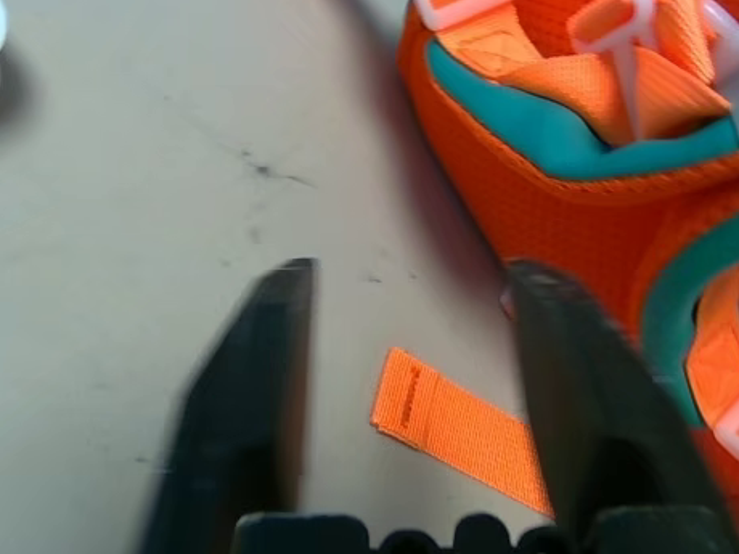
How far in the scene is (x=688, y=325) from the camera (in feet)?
0.52

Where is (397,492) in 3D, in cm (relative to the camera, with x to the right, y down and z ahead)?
(0.8, 6.0, 18.0)

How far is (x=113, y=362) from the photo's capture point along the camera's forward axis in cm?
15.1

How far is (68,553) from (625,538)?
0.380 ft

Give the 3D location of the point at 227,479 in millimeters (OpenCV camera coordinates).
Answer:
(-16, 23, 73)

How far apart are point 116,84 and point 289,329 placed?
0.12 m

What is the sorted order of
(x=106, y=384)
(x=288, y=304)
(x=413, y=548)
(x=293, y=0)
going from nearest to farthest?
1. (x=413, y=548)
2. (x=288, y=304)
3. (x=106, y=384)
4. (x=293, y=0)

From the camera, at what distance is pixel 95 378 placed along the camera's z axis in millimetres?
147

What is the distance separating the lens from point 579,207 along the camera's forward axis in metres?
0.18

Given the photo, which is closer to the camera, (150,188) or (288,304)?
(288,304)

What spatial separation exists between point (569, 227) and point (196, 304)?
10.8 cm

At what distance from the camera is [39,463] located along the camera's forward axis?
5.33 inches

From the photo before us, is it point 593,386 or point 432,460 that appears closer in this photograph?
point 593,386

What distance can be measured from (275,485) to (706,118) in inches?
4.99

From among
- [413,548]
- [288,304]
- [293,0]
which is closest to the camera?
[413,548]

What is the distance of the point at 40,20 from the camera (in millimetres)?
170

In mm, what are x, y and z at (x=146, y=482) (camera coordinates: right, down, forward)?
(-51, 47, 145)

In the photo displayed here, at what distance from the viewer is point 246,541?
0.208ft

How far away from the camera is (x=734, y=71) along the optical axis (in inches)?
5.85

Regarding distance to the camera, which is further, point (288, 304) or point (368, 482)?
point (368, 482)

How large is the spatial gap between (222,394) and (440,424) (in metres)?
0.12

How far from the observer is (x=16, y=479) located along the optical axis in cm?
13.2

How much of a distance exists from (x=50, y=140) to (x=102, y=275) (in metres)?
0.04
